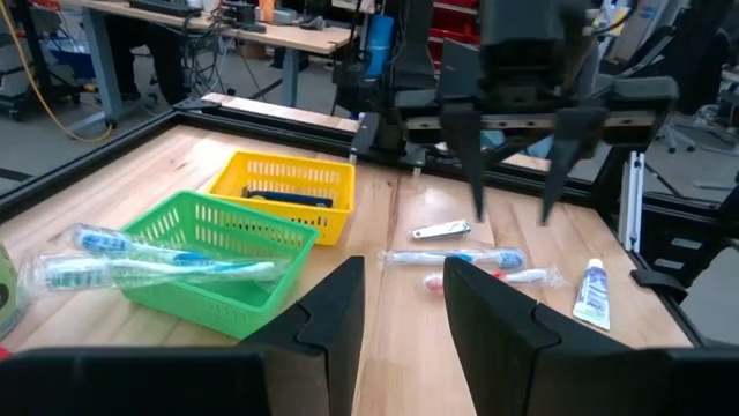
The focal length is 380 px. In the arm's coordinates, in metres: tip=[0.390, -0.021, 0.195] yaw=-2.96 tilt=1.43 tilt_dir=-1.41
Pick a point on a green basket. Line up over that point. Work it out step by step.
Green basket: pixel (232, 231)
Where the gripper would land: below the picture
Gap right in the picture: about -0.128 m
Gap up in the picture: about 0.239 m
Picture right, in the arm's axes = (cos(yaw), sin(yaw)) = (cos(-2.96), sin(-2.96)) = (-0.984, -0.181)
Picture up, in the arm's axes = (-sin(yaw), cos(yaw)) = (0.181, -0.984)
Move = gap right * picture right + gap up * picture up = -0.128 * (-0.984, -0.181) + 0.239 * (0.181, -0.984) = (0.169, -0.212) m
Goal = tip + move = (0.390, -0.021) + (0.169, -0.212) = (0.559, -0.233) m
Length of the move = sqrt(0.169^2 + (-0.212)^2) = 0.271 m
Already lined up (within 0.02 m)? 0.271 >= 0.02, so no
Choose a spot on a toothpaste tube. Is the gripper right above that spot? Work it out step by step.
Toothpaste tube: pixel (591, 312)
Where the gripper would land: below the picture
Gap right in the picture: about 0.258 m
Gap up in the picture: about 0.213 m
Picture right, in the arm's axes = (cos(yaw), sin(yaw)) = (cos(-2.96), sin(-2.96)) = (-0.984, -0.181)
Picture up, in the arm's axes = (-sin(yaw), cos(yaw)) = (0.181, -0.984)
Move = gap right * picture right + gap up * picture up = 0.258 * (-0.984, -0.181) + 0.213 * (0.181, -0.984) = (-0.215, -0.256) m
Goal = tip + move = (0.390, -0.021) + (-0.215, -0.256) = (0.175, -0.277) m
Length of the move = sqrt((-0.215)^2 + (-0.256)^2) = 0.334 m
Lined up (within 0.02 m)? 0.334 >= 0.02, so no
